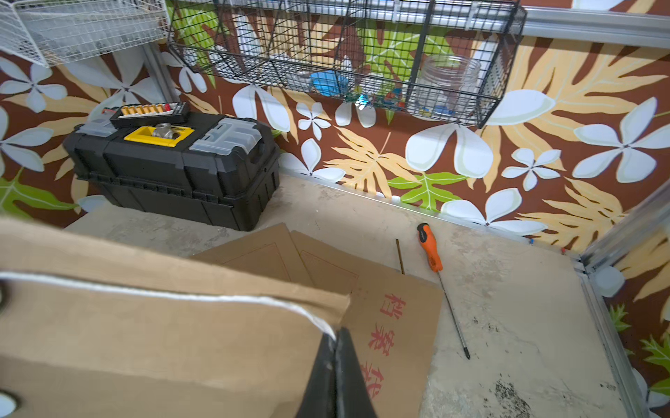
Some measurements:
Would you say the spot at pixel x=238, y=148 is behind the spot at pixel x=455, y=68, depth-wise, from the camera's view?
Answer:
yes
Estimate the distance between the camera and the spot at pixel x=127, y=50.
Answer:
62.3 centimetres
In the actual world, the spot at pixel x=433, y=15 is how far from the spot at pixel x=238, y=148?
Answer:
39.8 centimetres
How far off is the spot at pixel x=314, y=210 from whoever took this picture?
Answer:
60.5 centimetres
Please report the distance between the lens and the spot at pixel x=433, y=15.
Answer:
37.4 centimetres
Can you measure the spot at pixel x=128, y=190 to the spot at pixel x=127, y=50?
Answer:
37.9 centimetres
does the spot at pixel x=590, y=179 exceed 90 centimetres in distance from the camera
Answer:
no
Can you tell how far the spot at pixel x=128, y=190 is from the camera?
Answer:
52.1 centimetres
